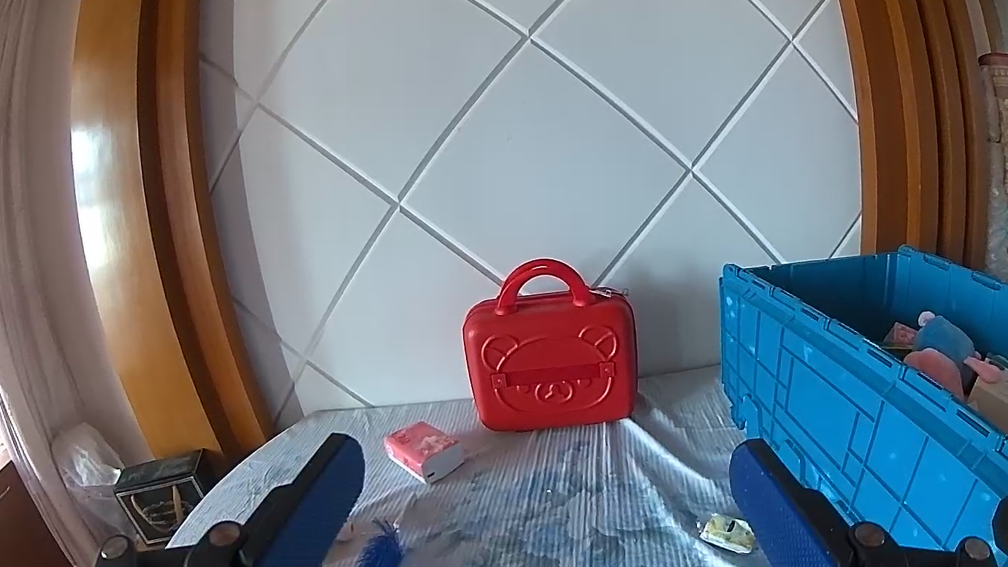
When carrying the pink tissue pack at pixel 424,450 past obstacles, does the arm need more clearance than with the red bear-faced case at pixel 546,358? No.
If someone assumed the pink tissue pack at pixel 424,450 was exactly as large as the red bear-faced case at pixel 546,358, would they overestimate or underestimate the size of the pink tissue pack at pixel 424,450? Overestimate.
